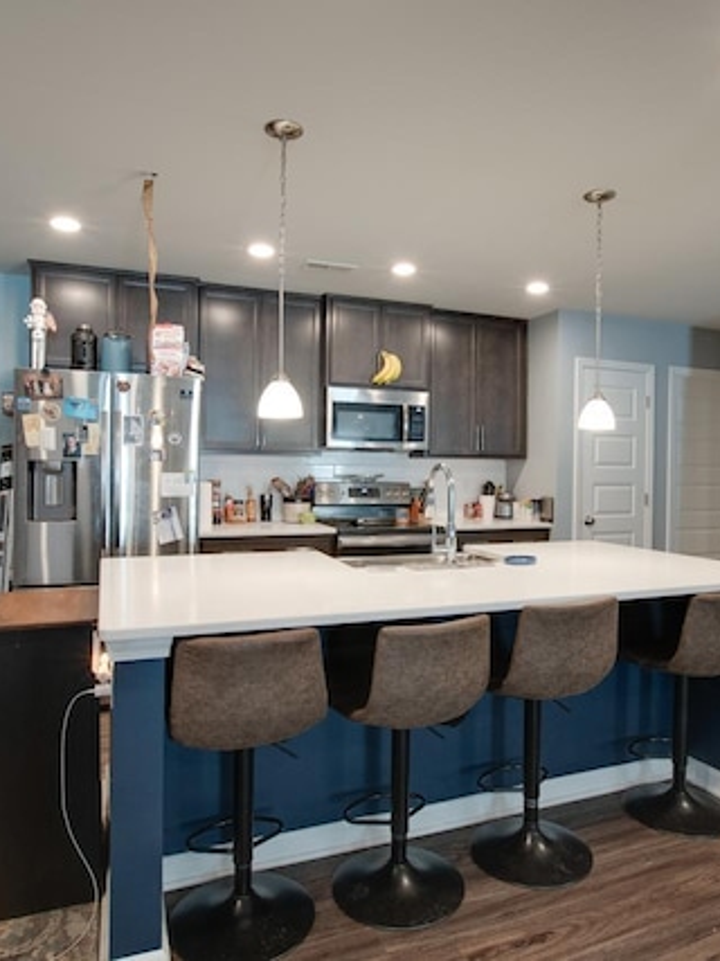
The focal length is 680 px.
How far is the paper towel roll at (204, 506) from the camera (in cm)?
415.2
